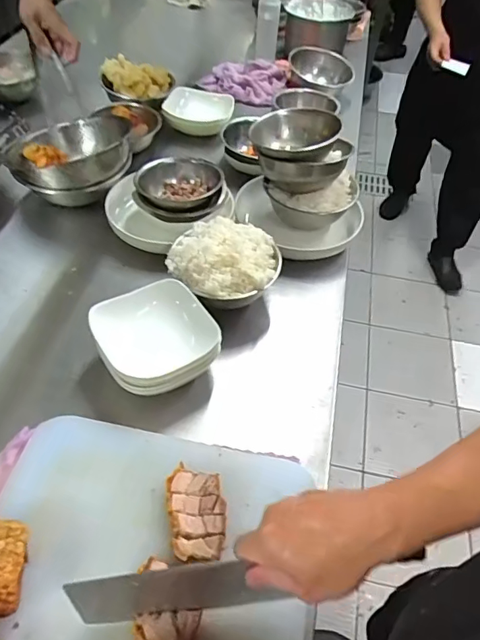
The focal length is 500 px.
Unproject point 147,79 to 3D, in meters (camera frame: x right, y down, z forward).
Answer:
(-0.209, -0.542, 1.131)

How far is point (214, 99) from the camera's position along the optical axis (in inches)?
44.71

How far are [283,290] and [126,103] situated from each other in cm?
57.4

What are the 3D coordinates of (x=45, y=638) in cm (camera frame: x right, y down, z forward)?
(-18.2, 29.8, 47.0)

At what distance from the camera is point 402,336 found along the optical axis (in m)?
1.81

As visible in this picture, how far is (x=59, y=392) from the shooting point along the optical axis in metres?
0.68

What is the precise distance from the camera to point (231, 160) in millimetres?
1022

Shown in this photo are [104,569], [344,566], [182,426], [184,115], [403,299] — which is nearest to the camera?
[344,566]

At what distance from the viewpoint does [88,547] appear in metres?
0.52

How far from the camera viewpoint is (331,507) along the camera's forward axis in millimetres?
418

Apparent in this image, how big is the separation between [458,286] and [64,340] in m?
1.69

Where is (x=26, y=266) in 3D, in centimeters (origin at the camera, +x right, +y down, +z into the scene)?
(-36.0, -9.1, 84.7)

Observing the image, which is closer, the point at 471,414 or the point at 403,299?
the point at 471,414

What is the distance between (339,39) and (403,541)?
1.50 m

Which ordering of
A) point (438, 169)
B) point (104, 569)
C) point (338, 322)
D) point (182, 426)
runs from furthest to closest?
point (438, 169) > point (338, 322) > point (182, 426) > point (104, 569)

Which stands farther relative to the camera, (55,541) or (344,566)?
(55,541)

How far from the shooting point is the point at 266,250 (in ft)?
2.56

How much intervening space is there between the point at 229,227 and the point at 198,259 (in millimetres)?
92

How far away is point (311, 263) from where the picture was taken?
854mm

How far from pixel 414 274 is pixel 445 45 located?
0.82 metres

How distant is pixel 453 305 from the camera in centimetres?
192.4

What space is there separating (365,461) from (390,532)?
1187mm

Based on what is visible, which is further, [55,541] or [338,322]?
[338,322]
